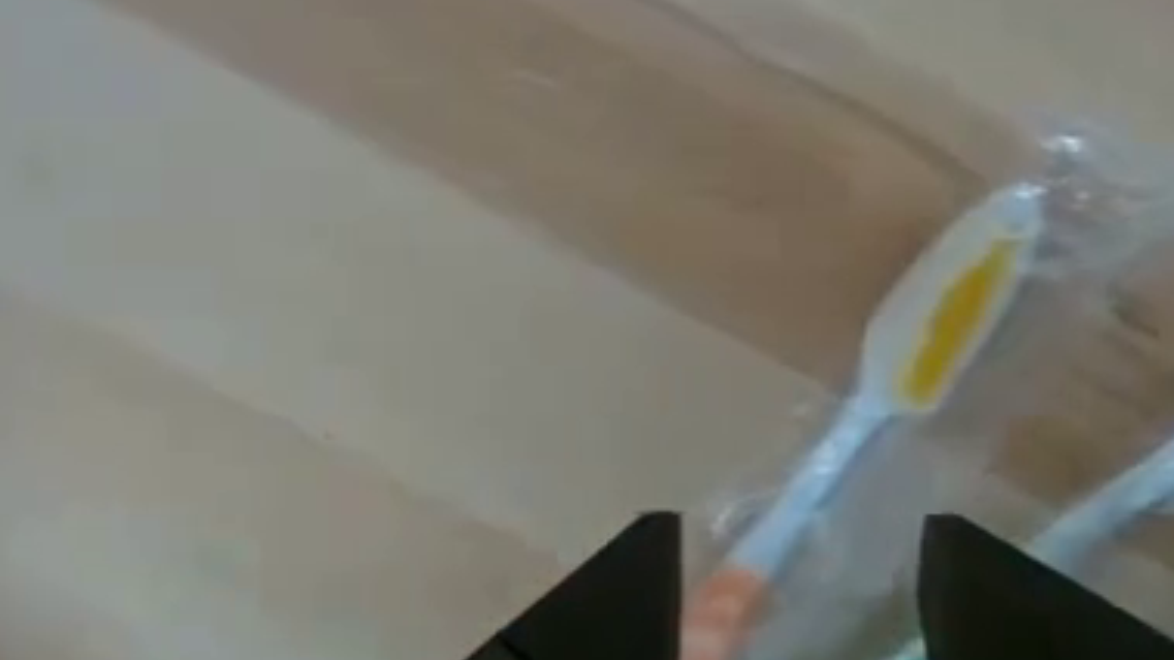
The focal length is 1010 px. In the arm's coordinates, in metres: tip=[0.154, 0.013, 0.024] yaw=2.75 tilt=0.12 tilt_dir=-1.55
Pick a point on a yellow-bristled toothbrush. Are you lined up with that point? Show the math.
Yellow-bristled toothbrush: at (930, 330)
Going straight down, the gripper lands at: (791, 443)
Offset right in the picture ≈ 0.020 m
Offset up in the picture ≈ 0.018 m
Picture right, in the arm's axes = (cos(yaw), sin(yaw)) = (cos(2.75), sin(2.75)) = (-0.924, 0.382)
Picture up, in the arm's axes = (-sin(yaw), cos(yaw)) = (-0.382, -0.924)
Move = offset right × picture right + offset up × picture up = 0.020 × (-0.924, 0.382) + 0.018 × (-0.382, -0.924) = (-0.025, -0.009) m
Target = tip + move = (0.154, 0.013) + (-0.025, -0.009) = (0.129, 0.004) m
Distance to move = √((-0.025)² + (-0.009)²) = 0.027 m
Lined up (within 0.02 m)? 0.027 ≥ 0.02, so no
